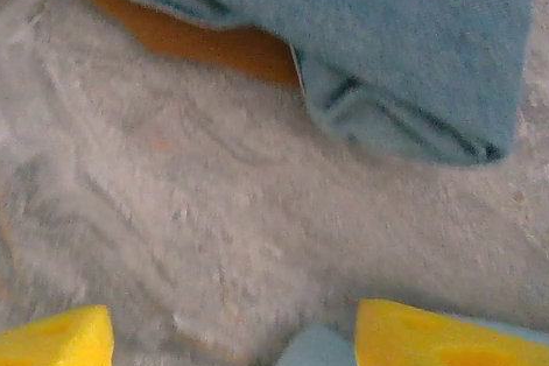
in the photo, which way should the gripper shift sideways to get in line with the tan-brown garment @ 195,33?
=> left
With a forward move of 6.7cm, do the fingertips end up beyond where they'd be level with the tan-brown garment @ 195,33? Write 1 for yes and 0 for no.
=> 0
